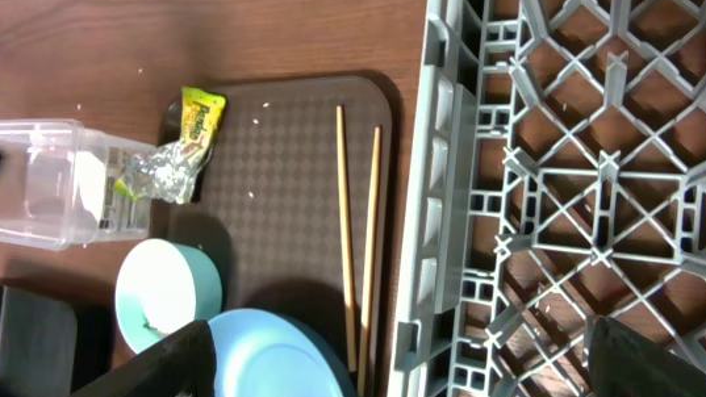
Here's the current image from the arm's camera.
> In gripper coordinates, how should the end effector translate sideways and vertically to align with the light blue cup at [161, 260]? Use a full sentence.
The in-plane displacement from the gripper axis to the light blue cup at [161, 260] amounts to 0.257m to the left and 0.171m down.
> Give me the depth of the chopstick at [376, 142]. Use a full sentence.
The z-distance from the camera to the chopstick at [376, 142] is 0.373m.
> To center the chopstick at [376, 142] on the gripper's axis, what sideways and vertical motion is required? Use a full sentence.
The sideways and vertical offset from the gripper's axis to the chopstick at [376, 142] is 0.027m to the left and 0.039m down.
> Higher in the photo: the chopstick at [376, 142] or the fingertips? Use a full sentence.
In the photo, the chopstick at [376, 142] appears higher than the fingertips.
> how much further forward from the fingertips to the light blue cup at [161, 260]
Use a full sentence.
The approach-axis offset between the TCP and the light blue cup at [161, 260] is 0.302m.
